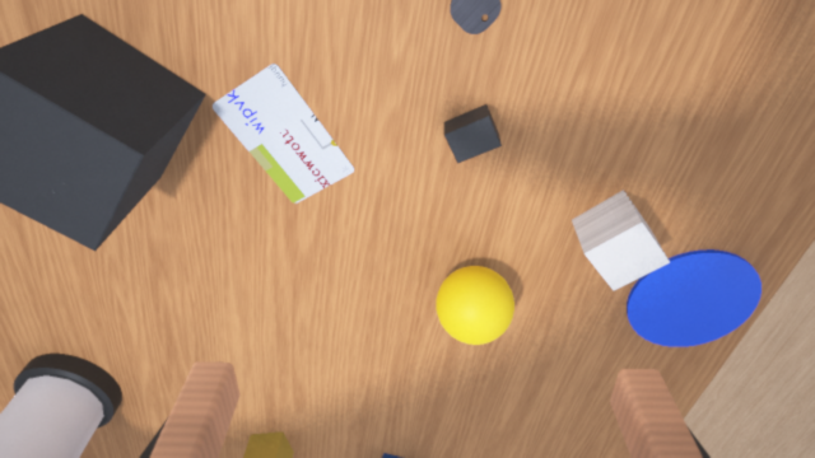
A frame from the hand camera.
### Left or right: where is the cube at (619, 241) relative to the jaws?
right

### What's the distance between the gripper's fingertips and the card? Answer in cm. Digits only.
25.6

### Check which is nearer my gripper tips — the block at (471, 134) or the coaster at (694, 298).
block

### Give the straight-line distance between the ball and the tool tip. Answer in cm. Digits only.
23.6

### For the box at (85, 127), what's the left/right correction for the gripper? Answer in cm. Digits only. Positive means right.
-16.2

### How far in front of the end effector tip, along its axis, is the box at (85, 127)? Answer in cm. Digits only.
15.1

